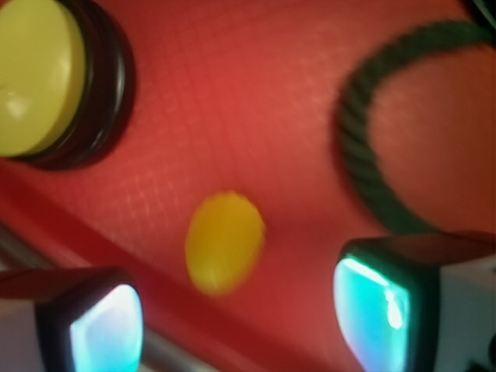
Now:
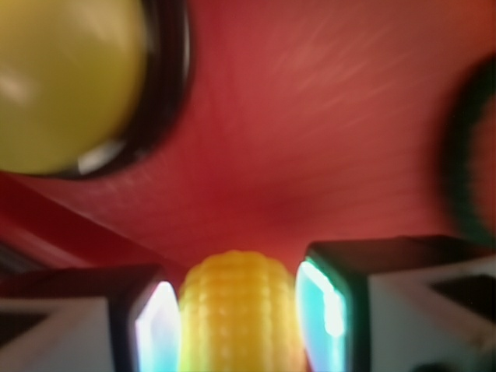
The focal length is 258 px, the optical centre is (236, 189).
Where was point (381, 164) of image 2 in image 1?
[299, 164]
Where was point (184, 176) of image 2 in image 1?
[139, 171]
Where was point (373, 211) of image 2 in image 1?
[298, 208]
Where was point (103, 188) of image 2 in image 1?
[82, 180]
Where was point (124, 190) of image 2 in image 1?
[97, 182]
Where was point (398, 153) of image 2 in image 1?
[313, 155]
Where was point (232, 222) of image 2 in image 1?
[176, 212]
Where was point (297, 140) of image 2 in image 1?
[225, 143]
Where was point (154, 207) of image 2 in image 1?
[117, 197]
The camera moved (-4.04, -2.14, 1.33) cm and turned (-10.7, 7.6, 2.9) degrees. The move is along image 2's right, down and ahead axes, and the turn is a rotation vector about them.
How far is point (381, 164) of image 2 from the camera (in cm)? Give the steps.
Match in image 1: (299, 164)
Lens distortion: small
Without the rotation = (299, 164) rotated by (10.7, -7.6, -2.9) degrees = (263, 113)
Parallax in x = 263 - 381 = -118 px
Pixels from centre = 263 - 236 = 27 px
Depth = (focal length × move right - pixels from centre × move ahead) / parallax = (258 × (-4.04) - 27 × 1.33) / (-118) = (-1042.32 - 35.91) / (-118) = -1078.23 / (-118) = 9.1 cm
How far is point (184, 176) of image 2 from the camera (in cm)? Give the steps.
Match in image 1: (139, 171)
Lens distortion: small
Without the rotation = (139, 171) rotated by (10.7, -7.6, -2.9) degrees = (92, 125)
Parallax in x = 92 - 184 = -92 px
Pixels from centre = 92 - 236 = -144 px
Depth = (focal length × move right - pixels from centre × move ahead) / parallax = (258 × (-4.04) - (-144) × 1.33) / (-92) = (-1042.32 - (-191.52)) / (-92) = -850.8 / (-92) = 9.2 cm
